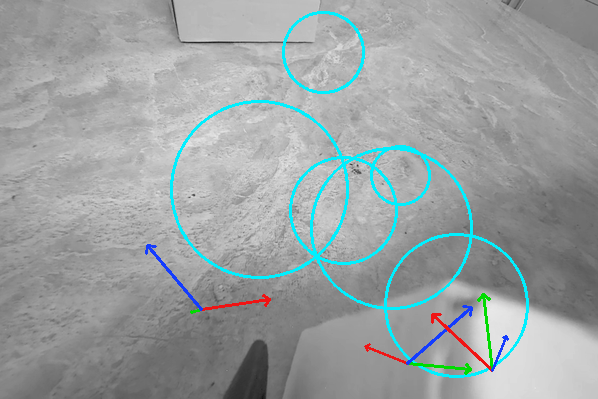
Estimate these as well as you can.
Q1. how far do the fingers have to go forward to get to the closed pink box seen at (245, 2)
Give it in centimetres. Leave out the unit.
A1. 25.3

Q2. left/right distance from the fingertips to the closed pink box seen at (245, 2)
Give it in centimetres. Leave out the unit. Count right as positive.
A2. -4.5

